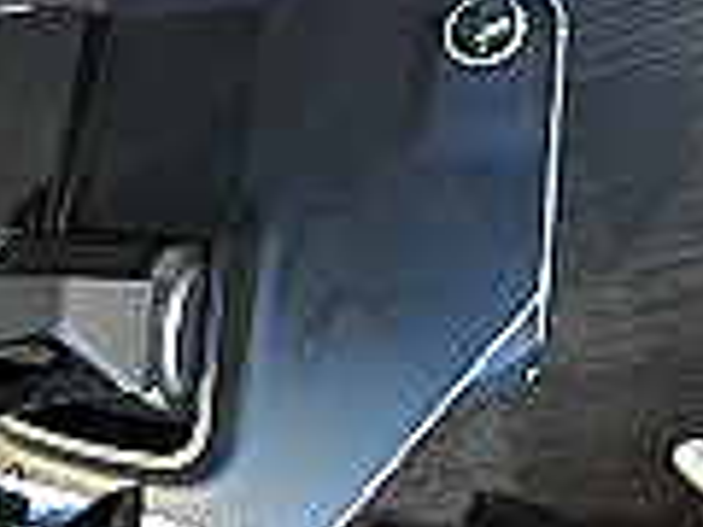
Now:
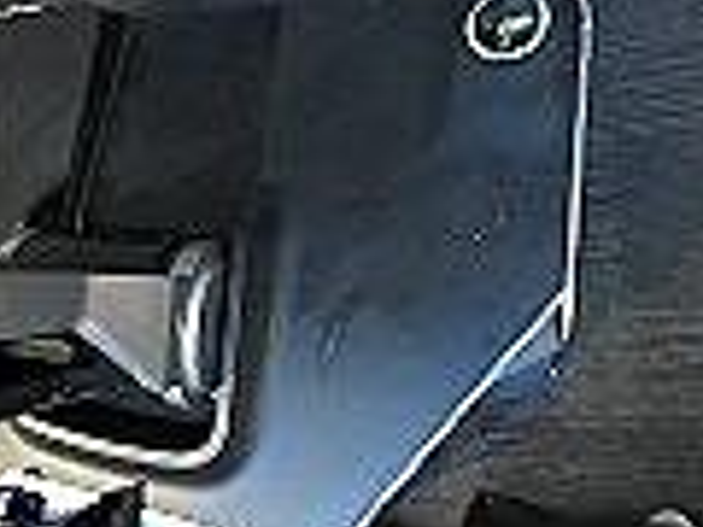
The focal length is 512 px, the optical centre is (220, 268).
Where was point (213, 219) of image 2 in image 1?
[196, 221]
